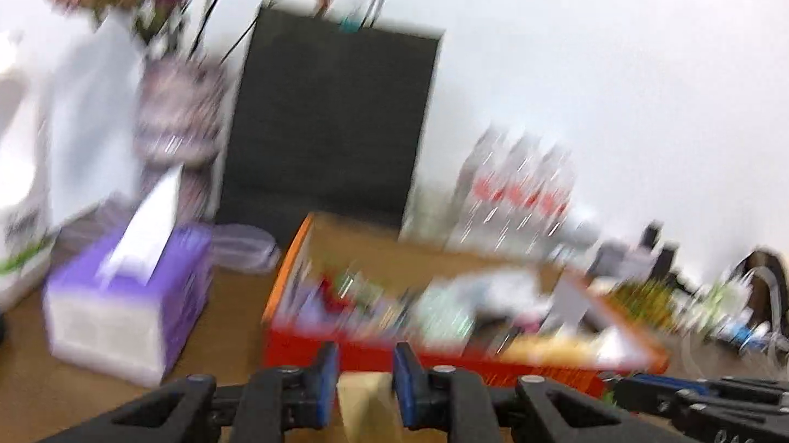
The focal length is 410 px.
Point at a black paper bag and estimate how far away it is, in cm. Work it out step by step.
Position in the image: (330, 131)
Edges: (232, 115), (418, 153)
Apparent size = √((418 - 232)² + (153 - 115)²) = 190 px
Real size ≈ 24.4 cm
Depth = focal length · real size / apparent size = 410 · 24.4 / 190 = 52.7 cm
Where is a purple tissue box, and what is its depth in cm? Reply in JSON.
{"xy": [129, 305], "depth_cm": 22.3}
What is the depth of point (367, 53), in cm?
47.9
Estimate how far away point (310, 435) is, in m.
0.240
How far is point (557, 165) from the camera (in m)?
0.626
